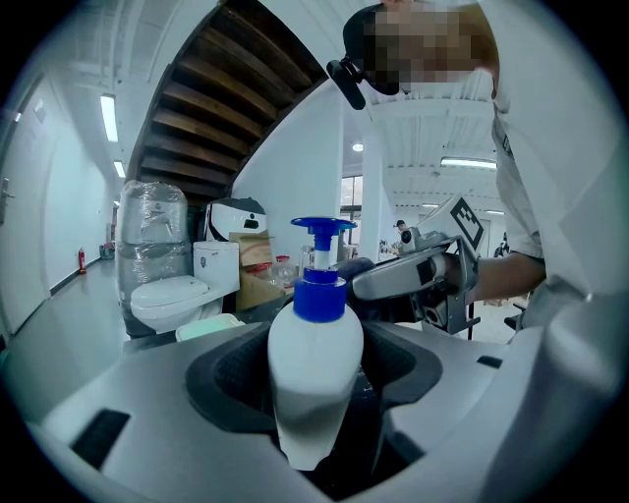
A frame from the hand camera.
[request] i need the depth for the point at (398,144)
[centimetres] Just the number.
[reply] 215.8
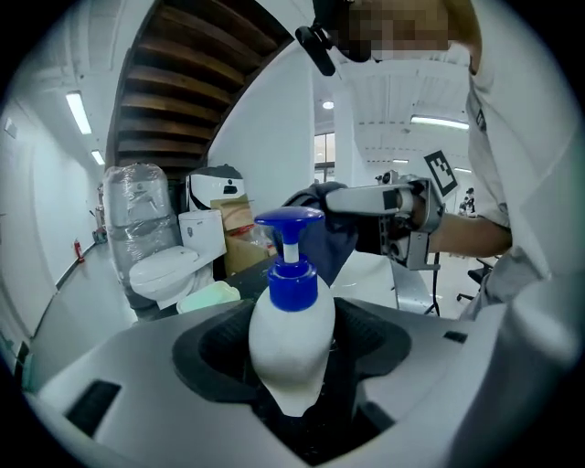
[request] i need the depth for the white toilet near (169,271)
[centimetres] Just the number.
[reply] 59.8
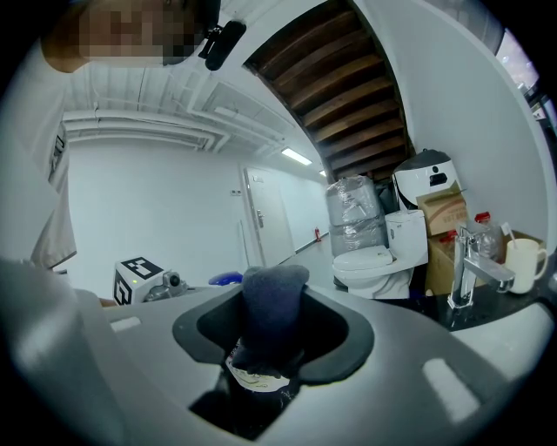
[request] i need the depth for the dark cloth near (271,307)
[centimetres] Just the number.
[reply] 7.8
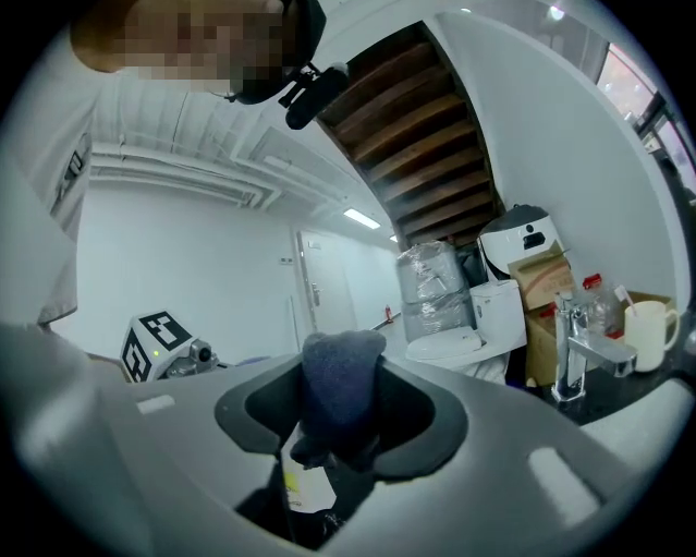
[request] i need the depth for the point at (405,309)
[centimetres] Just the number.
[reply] 127.8
